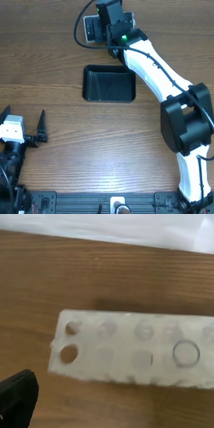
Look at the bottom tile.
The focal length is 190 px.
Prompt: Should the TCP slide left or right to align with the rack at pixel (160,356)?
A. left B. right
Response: B

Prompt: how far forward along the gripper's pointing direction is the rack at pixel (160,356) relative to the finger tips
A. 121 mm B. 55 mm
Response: B

